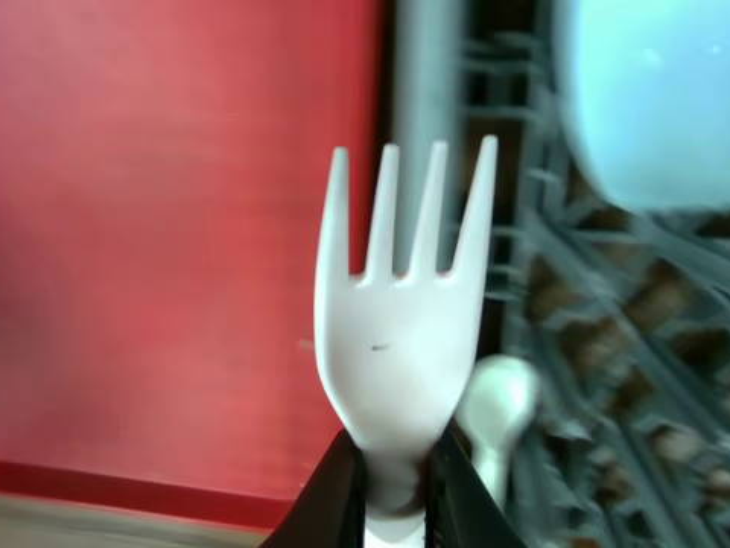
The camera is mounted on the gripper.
1. the camera and the spoon less than 5 inches apart? If something is missing from the image, reply 'unknown'.
no
2. Tell me how far into the scene the surface at 639,302 sits, measured from the camera. Answer in inches. A rough figure will do. Answer in a sentence.
I'd say 9 inches.
